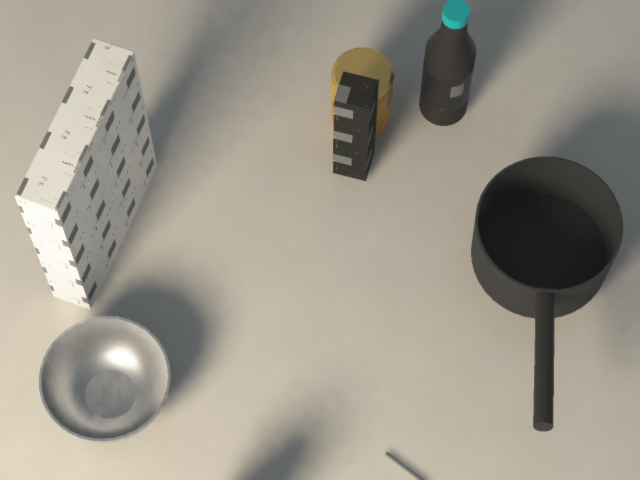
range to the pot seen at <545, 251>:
210 cm.
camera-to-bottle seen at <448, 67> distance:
204 cm.
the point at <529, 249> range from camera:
210 cm.
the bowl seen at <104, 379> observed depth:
204 cm.
